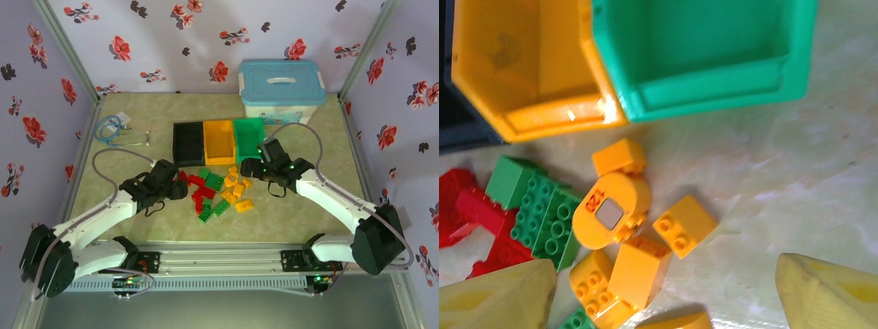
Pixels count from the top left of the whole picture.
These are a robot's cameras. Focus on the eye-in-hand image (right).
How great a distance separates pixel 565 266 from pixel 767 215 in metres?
0.171

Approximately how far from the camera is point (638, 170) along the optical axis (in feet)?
0.711

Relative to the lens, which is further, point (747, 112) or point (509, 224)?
point (509, 224)

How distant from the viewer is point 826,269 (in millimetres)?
76

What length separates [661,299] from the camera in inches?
8.40

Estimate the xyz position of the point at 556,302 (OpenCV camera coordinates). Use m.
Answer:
(-0.096, 0.128, 0.245)

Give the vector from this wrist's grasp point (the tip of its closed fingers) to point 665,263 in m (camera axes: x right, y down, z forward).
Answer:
(0.002, 0.038, 0.108)

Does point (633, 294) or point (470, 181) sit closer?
point (633, 294)

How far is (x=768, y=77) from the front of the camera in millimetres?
161

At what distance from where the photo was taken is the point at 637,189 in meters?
0.199

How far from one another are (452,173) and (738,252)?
11.42 inches

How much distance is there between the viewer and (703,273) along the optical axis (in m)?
0.204

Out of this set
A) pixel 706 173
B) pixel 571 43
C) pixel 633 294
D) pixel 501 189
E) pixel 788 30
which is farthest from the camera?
pixel 571 43

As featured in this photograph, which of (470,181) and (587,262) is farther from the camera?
(470,181)

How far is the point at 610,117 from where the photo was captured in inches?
7.87

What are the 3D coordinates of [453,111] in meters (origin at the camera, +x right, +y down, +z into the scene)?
(-0.191, -0.049, 0.244)

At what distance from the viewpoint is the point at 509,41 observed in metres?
0.240

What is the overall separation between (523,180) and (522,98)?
76 mm

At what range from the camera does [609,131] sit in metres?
0.243

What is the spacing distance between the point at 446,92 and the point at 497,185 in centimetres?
9.5

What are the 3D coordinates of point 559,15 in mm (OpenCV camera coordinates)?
(-104, -152, 269)

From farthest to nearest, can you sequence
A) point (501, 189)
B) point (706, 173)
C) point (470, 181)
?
point (470, 181) > point (501, 189) > point (706, 173)

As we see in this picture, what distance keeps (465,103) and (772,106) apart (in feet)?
0.803

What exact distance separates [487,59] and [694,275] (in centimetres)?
24.2

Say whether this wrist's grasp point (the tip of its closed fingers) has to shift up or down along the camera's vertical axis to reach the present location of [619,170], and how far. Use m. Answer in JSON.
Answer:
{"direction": "up", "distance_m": 0.032}

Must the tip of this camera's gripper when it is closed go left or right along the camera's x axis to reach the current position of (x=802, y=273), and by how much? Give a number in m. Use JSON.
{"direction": "right", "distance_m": 0.039}

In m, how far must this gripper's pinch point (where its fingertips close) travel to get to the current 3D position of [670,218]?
0.094
